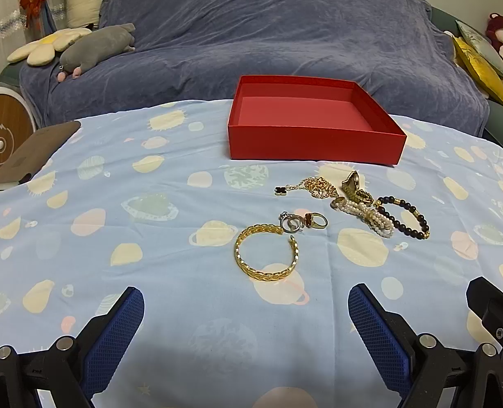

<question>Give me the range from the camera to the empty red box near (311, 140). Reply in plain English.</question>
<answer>The distance between the lens and the empty red box near (311, 140) is 305 millimetres.</answer>
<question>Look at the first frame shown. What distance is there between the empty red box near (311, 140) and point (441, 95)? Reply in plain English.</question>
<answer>The estimated distance from point (441, 95) to the empty red box near (311, 140) is 951 millimetres.</answer>
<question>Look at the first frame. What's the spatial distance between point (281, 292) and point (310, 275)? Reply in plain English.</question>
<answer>In the real scene, point (281, 292) and point (310, 275) are separated by 30 millimetres, point to point.</answer>
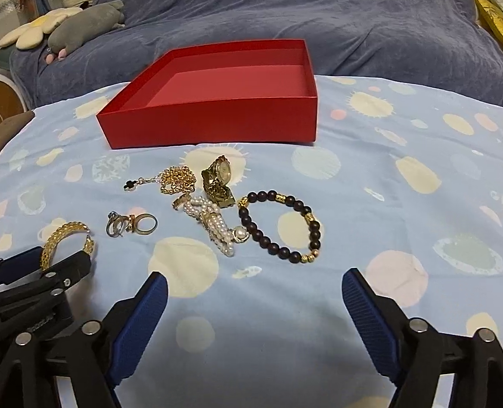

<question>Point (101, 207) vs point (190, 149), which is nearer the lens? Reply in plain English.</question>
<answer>Point (101, 207) and point (190, 149) differ in depth, and the closer of them is point (101, 207).</answer>
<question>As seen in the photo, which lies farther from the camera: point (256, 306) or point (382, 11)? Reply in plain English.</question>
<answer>Comparing point (256, 306) with point (382, 11), the object at greater depth is point (382, 11).</answer>
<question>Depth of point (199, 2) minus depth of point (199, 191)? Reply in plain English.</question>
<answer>The range offset of point (199, 2) beyond point (199, 191) is 704 millimetres.</answer>
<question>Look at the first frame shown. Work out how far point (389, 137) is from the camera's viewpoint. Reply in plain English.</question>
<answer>Along the camera's viewing axis, point (389, 137) is 290 millimetres out.</answer>
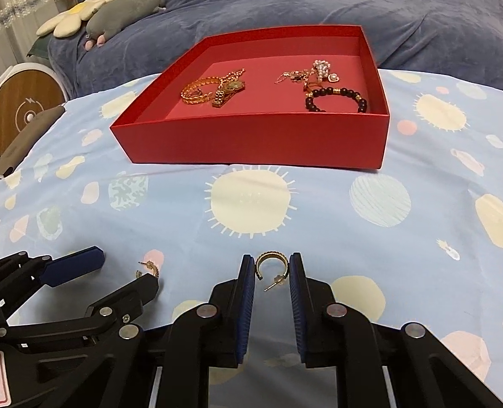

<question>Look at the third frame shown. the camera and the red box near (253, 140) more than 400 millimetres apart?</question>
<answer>no</answer>
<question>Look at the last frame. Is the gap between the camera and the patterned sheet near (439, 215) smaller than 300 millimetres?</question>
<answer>yes</answer>
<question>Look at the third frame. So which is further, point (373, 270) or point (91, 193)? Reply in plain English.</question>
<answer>Of the pair point (373, 270) and point (91, 193), the one farther out is point (91, 193).</answer>
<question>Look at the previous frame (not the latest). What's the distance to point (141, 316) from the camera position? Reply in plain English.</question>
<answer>Point (141, 316) appears at a camera distance of 83 millimetres.</answer>
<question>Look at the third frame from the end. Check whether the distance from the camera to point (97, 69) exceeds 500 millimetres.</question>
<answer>yes</answer>
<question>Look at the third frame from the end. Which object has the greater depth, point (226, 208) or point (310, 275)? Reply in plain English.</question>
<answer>Out of point (226, 208) and point (310, 275), the one further from the camera is point (226, 208).</answer>
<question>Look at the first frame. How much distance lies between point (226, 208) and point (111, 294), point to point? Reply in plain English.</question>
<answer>In the real scene, point (226, 208) and point (111, 294) are separated by 145 millimetres, point to point.</answer>
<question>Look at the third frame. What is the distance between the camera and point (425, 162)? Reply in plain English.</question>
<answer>Point (425, 162) lies at roughly 176 millimetres from the camera.</answer>
